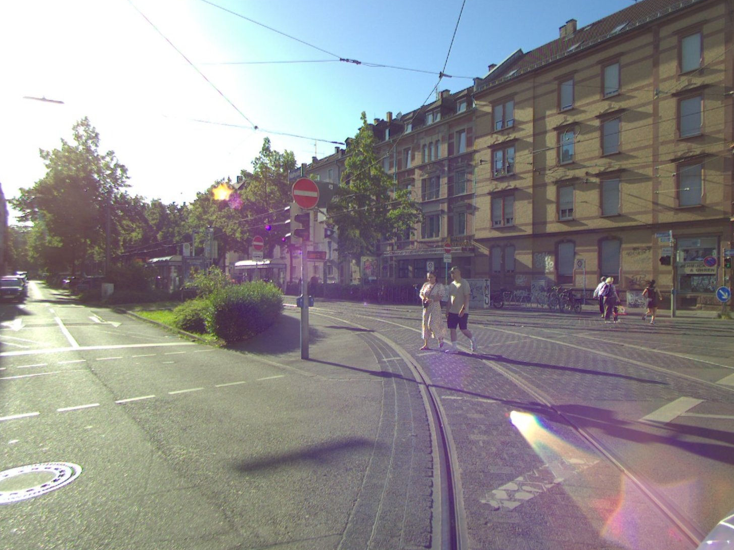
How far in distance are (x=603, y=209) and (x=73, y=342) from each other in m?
32.4

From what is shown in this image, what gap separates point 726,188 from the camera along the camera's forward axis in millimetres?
28404

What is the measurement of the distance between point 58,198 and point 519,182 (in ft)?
133

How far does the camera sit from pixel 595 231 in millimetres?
34367

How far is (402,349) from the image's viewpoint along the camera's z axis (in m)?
9.87

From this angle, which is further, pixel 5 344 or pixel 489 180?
pixel 489 180

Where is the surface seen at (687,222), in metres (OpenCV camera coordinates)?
(18.12, -2.84, 29.84)

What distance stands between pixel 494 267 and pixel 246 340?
32.3 meters

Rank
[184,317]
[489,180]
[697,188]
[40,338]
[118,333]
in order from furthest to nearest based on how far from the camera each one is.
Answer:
[489,180], [697,188], [184,317], [118,333], [40,338]

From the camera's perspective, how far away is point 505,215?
40257 millimetres

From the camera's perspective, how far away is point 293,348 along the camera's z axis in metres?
10.1

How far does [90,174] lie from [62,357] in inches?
1837

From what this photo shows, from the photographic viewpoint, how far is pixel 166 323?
16030 millimetres

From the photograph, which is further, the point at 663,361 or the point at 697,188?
the point at 697,188

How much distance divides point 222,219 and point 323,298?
19163 mm

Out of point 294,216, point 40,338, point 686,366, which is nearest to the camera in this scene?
point 686,366

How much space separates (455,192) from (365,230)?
948 cm

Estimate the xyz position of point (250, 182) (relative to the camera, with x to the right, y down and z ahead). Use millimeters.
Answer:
(-11250, -8639, 47773)

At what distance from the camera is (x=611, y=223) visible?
33277 mm

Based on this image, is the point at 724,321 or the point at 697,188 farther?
the point at 697,188

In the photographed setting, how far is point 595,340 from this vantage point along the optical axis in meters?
11.9

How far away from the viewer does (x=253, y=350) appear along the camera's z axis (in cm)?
974

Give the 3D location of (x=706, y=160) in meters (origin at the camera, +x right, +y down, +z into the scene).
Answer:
(18.74, -6.12, 29.19)
